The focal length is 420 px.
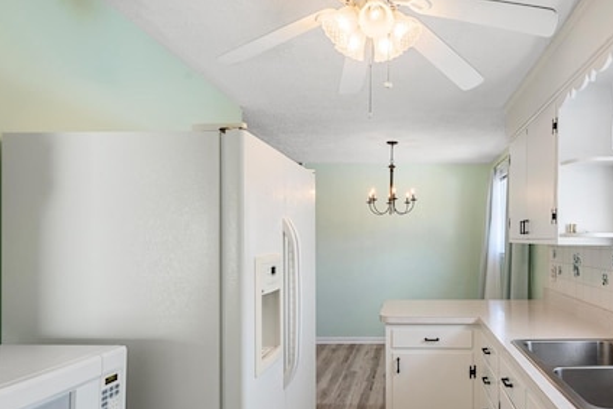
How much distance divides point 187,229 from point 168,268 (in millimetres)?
135

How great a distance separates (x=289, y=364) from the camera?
70.5 inches

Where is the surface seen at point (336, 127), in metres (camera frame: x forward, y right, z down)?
(3.86, 0.29, -0.68)

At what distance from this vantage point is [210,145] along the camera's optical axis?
1.39 meters

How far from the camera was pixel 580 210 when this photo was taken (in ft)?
6.66

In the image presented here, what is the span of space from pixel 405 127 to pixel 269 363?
9.13ft

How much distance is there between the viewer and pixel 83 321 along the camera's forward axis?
1.40m

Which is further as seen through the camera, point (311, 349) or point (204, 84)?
point (204, 84)

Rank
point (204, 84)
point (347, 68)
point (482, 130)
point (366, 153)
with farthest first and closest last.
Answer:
point (366, 153) > point (482, 130) > point (204, 84) > point (347, 68)

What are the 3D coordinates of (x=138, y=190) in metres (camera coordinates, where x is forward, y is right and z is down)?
(1.40, -0.51, -0.04)

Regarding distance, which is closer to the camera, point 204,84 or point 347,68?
point 347,68

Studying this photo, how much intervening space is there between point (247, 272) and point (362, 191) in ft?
14.5

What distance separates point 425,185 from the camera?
5.54 m

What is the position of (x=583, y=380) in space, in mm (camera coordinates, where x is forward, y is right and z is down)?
(1399, 1036, 659)

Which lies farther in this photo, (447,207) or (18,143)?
(447,207)

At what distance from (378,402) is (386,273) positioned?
2.29m

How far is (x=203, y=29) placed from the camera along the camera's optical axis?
2168 mm

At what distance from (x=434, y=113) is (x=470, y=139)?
1011mm

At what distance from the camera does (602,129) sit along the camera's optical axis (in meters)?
2.05

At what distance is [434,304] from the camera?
2.94 meters

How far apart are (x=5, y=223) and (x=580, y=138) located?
248 centimetres

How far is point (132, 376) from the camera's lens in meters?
1.38

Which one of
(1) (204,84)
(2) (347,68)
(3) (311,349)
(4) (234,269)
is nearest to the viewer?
(4) (234,269)
